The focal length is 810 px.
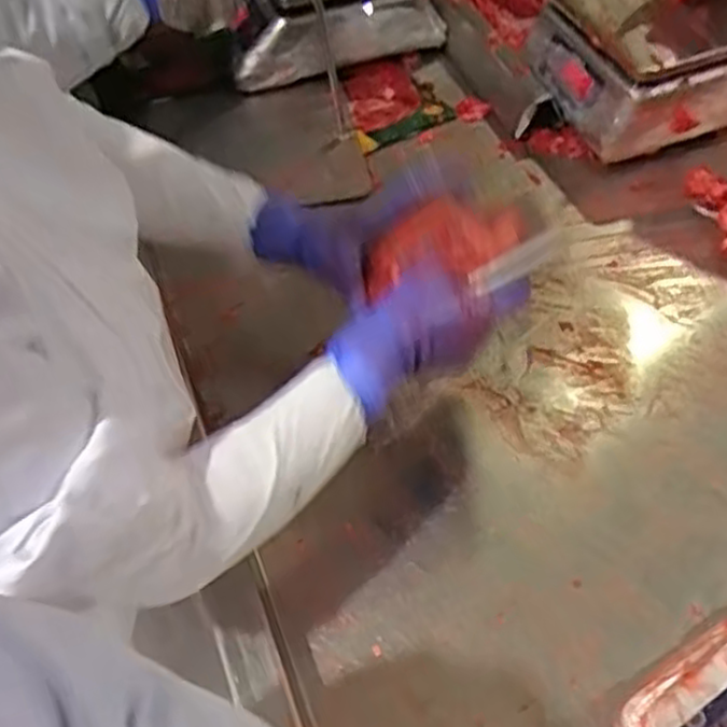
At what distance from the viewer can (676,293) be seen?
31.35 inches

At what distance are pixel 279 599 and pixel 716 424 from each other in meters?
0.41

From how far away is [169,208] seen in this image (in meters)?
0.72

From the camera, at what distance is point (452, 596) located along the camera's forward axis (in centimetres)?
59.4

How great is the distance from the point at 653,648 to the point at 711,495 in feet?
0.51

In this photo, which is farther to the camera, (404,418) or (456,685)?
(404,418)

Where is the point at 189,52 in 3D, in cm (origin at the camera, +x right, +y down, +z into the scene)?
(-20.2, -35.8, 98.3)

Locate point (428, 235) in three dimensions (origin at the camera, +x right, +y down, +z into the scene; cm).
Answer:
(5.1, -9.8, 63.9)

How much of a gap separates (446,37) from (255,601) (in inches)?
31.07

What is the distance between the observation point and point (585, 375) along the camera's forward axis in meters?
0.73

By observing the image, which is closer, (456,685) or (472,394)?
(456,685)

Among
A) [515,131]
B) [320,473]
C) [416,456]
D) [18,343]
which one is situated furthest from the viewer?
[515,131]

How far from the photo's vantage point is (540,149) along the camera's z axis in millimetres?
950

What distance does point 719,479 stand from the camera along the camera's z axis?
66.5 centimetres

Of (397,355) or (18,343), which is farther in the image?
(397,355)

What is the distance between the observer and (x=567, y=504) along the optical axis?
0.65 metres

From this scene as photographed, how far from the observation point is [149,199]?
0.71m

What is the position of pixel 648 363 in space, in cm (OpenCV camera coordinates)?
(26.6, 0.1, 74.7)

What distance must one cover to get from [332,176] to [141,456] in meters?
0.56

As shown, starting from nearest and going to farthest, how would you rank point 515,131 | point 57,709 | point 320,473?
point 57,709 < point 320,473 < point 515,131

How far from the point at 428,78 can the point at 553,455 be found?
578 mm

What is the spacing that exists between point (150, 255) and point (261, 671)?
404 mm

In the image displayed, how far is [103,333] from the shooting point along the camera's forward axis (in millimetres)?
503
